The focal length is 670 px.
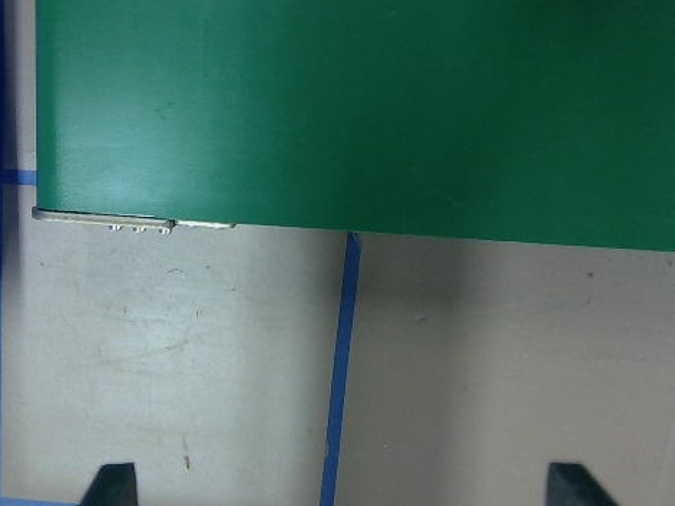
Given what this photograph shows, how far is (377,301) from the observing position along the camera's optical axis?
45.8 centimetres

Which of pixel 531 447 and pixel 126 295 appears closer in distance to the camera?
pixel 126 295

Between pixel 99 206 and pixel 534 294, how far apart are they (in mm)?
287

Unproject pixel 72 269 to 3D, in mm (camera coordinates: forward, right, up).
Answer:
(442, -178, -11)

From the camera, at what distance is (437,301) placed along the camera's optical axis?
1.511 ft

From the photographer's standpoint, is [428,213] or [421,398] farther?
[421,398]

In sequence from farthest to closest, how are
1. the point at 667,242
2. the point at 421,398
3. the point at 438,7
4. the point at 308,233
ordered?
the point at 421,398
the point at 308,233
the point at 667,242
the point at 438,7

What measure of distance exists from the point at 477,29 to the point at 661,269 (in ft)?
0.719

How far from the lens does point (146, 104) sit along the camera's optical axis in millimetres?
356

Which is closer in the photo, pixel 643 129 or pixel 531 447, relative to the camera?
pixel 643 129

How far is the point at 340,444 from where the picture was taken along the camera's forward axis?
1.572ft

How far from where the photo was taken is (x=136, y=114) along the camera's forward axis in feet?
1.171

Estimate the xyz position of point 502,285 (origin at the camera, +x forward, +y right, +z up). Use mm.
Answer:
(460, 111, -22)

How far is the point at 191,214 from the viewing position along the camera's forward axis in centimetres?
36.8

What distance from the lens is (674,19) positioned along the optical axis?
1.192 feet

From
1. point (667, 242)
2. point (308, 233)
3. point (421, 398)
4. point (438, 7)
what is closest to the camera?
point (438, 7)

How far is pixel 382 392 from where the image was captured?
47.3 cm

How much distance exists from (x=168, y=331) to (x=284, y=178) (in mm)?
155

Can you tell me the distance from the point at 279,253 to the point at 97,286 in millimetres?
126

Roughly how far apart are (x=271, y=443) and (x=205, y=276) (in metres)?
0.129

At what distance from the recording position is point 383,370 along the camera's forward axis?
1.539 ft

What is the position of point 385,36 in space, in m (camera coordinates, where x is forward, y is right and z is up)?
(0.356, 0.025, 0.115)

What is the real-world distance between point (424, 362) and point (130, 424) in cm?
21.0
